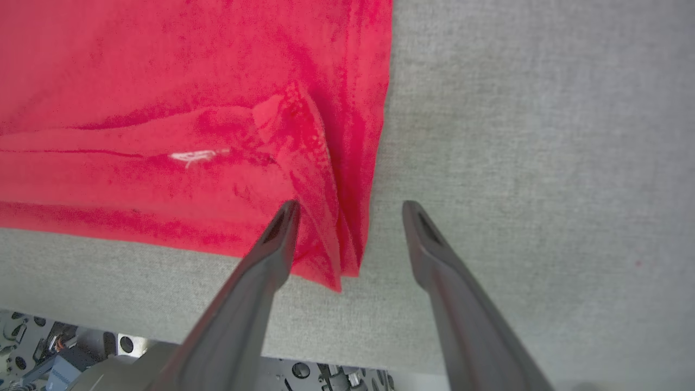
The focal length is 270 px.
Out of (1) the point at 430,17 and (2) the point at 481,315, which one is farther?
(1) the point at 430,17

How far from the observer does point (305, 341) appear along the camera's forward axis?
0.466 ft

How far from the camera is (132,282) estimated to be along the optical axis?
14.3cm

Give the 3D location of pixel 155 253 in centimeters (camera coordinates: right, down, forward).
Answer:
(-10.0, 3.2, 13.7)

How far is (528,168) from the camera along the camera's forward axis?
0.117m

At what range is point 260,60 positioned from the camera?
0.367 ft

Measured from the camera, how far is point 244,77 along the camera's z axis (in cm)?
11.3

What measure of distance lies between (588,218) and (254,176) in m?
0.153

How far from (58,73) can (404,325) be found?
205 millimetres

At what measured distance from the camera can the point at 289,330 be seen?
14.1cm

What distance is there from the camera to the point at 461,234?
124 mm

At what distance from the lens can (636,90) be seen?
0.109 metres

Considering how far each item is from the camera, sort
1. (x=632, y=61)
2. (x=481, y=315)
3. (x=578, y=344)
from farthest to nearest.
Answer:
(x=578, y=344) → (x=632, y=61) → (x=481, y=315)

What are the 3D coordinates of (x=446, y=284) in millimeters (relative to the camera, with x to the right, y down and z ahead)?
(28, 25, 73)

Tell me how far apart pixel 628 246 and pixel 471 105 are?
0.103m

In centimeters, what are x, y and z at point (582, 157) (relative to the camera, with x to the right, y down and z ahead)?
(10.5, -1.6, 11.4)

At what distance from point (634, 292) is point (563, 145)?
8.5 cm

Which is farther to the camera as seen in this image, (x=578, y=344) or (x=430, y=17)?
(x=578, y=344)

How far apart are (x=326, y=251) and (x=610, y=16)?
15.8 centimetres

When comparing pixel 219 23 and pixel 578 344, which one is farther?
pixel 578 344

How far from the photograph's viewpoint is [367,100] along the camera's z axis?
0.113 metres

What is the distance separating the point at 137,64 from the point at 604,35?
0.662 feet

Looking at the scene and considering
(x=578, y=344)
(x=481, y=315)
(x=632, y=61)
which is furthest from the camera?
(x=578, y=344)
